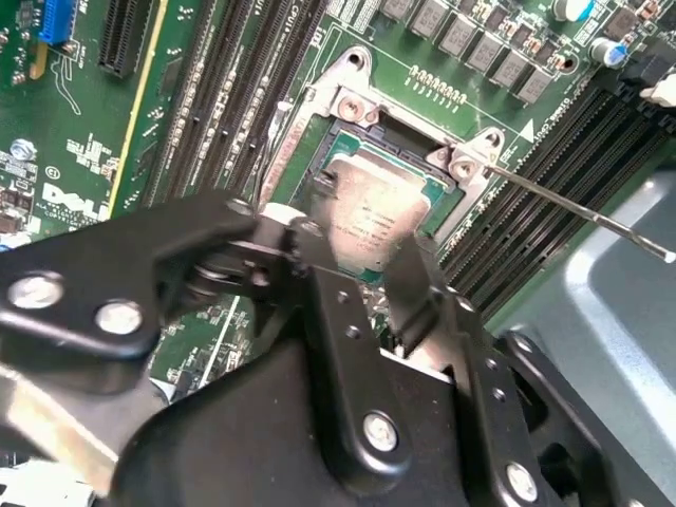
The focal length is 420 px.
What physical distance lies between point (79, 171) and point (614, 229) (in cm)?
17.5

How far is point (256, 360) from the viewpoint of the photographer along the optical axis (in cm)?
7.5

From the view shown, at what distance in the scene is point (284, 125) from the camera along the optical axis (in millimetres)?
145

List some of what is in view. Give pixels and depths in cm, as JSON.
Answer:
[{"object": "thin locking lever", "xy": [570, 206], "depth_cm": 11.2}]

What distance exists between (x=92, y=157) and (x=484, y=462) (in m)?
0.158

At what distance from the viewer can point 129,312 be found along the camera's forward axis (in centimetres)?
6.5

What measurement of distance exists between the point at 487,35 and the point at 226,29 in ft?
0.261

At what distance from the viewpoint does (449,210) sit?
0.165m

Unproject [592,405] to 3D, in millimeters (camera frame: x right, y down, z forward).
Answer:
(89, 54, 145)

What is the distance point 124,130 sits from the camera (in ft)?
0.484

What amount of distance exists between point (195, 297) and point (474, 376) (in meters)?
0.066

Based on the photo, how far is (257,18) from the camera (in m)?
0.127

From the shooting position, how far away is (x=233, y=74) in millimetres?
135

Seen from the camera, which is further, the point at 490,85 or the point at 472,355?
the point at 490,85

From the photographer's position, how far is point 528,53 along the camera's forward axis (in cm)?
13.2

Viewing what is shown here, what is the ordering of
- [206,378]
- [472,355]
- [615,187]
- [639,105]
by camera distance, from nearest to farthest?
1. [472,355]
2. [639,105]
3. [615,187]
4. [206,378]

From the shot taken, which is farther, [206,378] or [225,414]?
[206,378]

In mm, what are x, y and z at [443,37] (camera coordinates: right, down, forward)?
(32, -64, 125)
